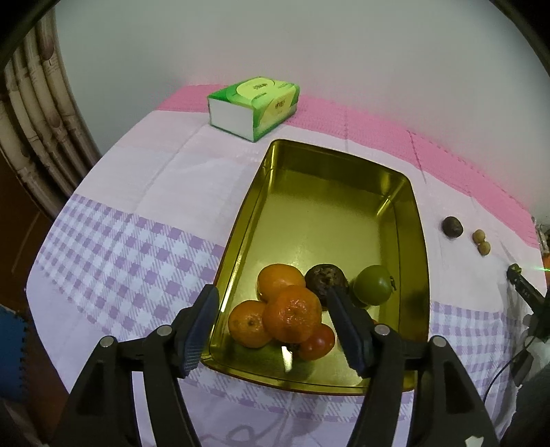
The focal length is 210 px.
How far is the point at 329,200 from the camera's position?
0.807 ft

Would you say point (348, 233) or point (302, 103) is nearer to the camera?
point (348, 233)

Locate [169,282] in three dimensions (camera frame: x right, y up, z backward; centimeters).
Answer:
(-10.0, -4.8, -18.2)

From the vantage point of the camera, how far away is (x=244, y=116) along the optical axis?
10.65 inches

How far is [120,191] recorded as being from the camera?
0.23 m

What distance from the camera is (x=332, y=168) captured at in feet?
0.81

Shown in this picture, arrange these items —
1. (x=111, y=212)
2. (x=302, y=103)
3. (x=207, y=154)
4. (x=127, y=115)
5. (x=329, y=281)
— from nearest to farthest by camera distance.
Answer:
1. (x=329, y=281)
2. (x=111, y=212)
3. (x=207, y=154)
4. (x=302, y=103)
5. (x=127, y=115)

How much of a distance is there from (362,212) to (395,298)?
0.11 meters

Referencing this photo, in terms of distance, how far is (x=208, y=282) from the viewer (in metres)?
0.19

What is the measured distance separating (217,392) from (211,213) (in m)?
0.18

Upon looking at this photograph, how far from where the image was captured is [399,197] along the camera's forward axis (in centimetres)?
23.2

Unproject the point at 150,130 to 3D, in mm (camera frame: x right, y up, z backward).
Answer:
(-232, 192, -314)

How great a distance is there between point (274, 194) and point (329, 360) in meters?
0.19

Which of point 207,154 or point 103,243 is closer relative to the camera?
point 103,243

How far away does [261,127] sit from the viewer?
0.29m

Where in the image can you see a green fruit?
(373,288)

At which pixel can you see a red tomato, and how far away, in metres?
(317,340), 0.142 metres

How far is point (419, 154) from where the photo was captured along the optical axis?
0.33m

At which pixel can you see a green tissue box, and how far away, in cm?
(254, 107), 25.1 cm

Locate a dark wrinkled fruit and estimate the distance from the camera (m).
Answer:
(322, 279), 0.172 m

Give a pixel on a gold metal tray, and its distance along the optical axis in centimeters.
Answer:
[343, 164], 23.7 centimeters
